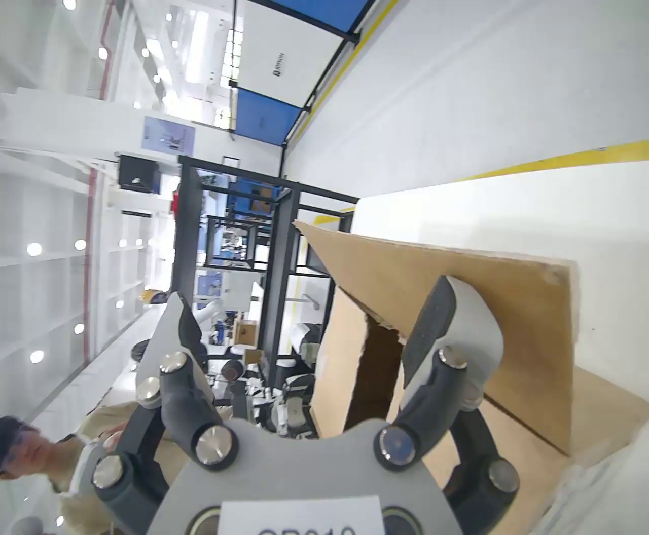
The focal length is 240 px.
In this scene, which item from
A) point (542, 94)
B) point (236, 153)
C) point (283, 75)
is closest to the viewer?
point (542, 94)

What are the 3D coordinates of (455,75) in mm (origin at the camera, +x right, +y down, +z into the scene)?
(657, -908, 1122)

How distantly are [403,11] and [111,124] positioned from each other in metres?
3.524

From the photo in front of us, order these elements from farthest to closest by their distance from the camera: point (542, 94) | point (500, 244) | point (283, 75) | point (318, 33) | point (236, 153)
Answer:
point (236, 153), point (283, 75), point (318, 33), point (542, 94), point (500, 244)

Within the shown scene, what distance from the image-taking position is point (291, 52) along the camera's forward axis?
7.663 feet

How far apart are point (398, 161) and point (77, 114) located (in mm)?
3968

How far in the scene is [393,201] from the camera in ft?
1.763

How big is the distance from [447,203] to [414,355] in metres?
0.377

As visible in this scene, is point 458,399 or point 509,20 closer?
point 458,399

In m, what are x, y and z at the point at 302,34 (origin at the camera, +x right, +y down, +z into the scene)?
(-0.151, -2.092, 2.127)

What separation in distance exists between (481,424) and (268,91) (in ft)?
11.789

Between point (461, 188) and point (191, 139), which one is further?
point (191, 139)

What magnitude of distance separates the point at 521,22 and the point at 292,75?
2391 mm

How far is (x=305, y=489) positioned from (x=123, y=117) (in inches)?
169.51

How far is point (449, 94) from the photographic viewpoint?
1.138 meters

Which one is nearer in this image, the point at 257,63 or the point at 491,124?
the point at 491,124

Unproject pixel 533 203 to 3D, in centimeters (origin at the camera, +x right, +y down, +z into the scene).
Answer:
(25.2, -7.1, 27.5)

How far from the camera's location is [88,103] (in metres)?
2.837

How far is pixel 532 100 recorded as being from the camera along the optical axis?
77.8cm

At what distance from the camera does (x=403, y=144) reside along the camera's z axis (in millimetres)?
1426

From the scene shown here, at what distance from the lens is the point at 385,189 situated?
60.70 inches

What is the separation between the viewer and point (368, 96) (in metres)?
1.892

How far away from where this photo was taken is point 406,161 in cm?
138.2
